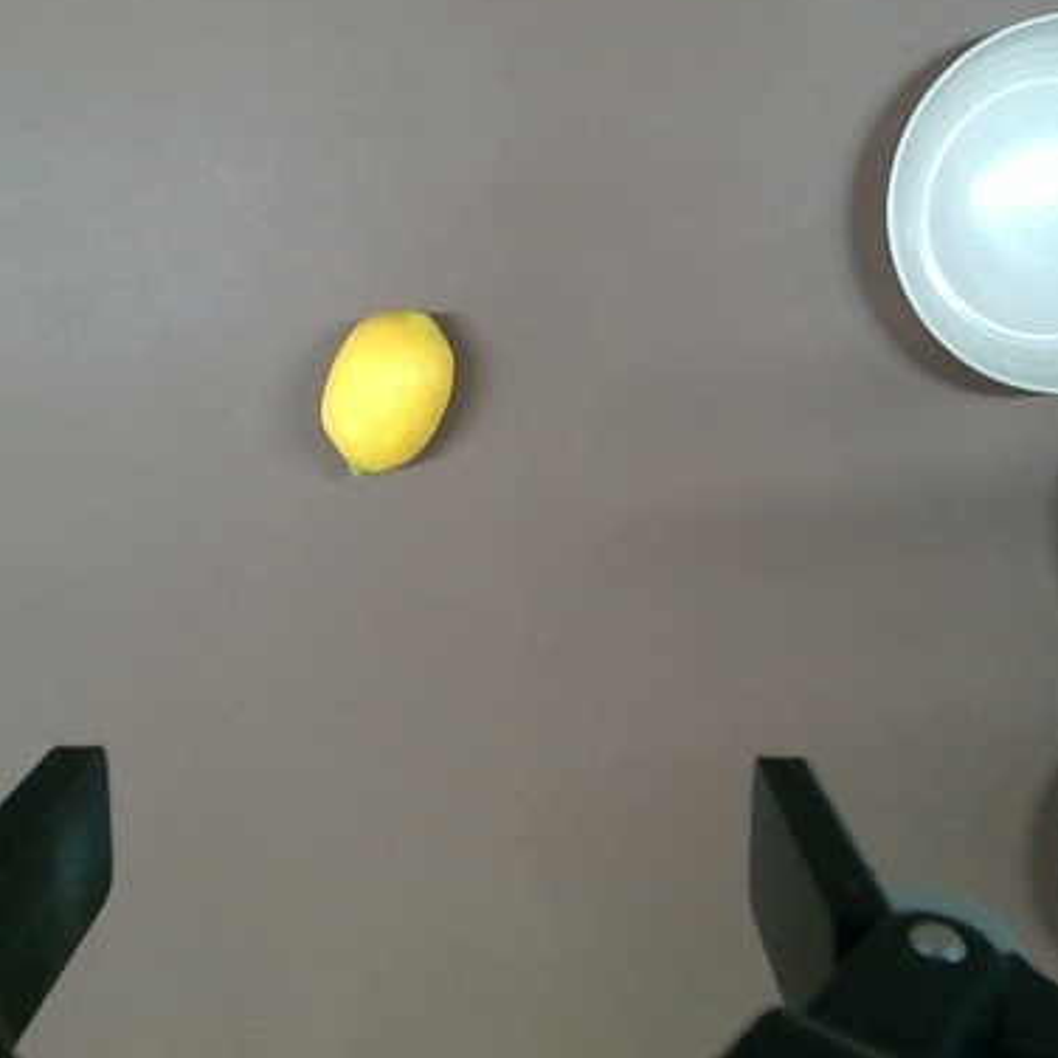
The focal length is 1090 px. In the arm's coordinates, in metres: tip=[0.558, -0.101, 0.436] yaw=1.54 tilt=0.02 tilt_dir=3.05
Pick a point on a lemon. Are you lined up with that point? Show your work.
Lemon: pixel (389, 384)
Spot straight below the gripper: (483, 458)
Error right in the picture ≈ -0.045 m
Error up in the picture ≈ 0.045 m
Picture right, in the arm's axes = (cos(yaw), sin(yaw)) = (cos(1.54), sin(1.54)) = (0.031, 1.000)
Picture up, in the arm's axes = (-sin(yaw), cos(yaw)) = (-1.000, 0.031)
Move = error right × picture right + error up × picture up = -0.045 × (0.031, 1.000) + 0.045 × (-1.000, 0.031) = (-0.046, -0.044) m
New position = tip + move = (0.558, -0.101) + (-0.046, -0.044) = (0.512, -0.145) m
Distance to move = √((-0.046)² + (-0.044)²) = 0.064 m
Lined up (within 0.02 m)? 0.064 ≥ 0.02, so no
